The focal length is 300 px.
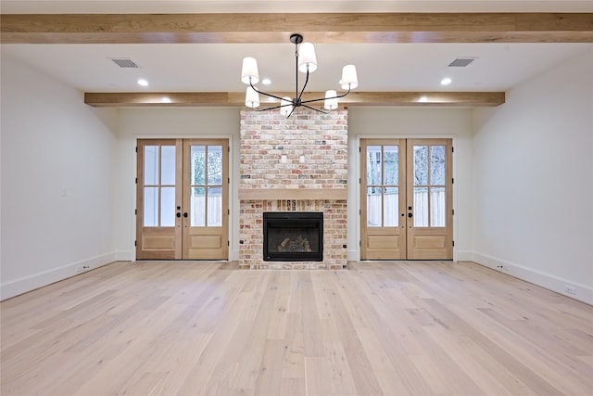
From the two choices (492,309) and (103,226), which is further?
(103,226)

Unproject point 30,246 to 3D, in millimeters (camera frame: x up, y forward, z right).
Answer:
(-615, 3764, -3398)

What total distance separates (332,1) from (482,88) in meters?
3.29

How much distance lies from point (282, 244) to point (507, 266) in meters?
3.60

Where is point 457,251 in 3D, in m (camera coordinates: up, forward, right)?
(-1.01, 5.54, 3.02)

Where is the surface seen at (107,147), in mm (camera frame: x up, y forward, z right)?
(904, 5328, -3422)

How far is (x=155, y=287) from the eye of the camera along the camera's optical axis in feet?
12.8

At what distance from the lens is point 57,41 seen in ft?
9.55

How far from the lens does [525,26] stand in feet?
8.91

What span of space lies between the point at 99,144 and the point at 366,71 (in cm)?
459

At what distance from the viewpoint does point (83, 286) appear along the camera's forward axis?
395 centimetres

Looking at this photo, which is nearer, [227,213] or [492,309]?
[492,309]

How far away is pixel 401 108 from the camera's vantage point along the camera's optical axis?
18.1 ft

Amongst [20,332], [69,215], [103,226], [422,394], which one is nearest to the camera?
[422,394]

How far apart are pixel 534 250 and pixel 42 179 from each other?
6.80 meters

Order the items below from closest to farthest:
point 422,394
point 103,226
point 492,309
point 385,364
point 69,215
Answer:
1. point 422,394
2. point 385,364
3. point 492,309
4. point 69,215
5. point 103,226

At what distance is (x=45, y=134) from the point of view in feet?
13.2

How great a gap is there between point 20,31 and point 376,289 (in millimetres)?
4632

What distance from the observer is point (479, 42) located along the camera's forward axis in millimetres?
2936

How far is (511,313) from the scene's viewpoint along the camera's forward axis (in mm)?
2996

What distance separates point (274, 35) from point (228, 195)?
3.32 metres

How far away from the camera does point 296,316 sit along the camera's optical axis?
2.92 meters

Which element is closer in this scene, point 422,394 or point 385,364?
point 422,394
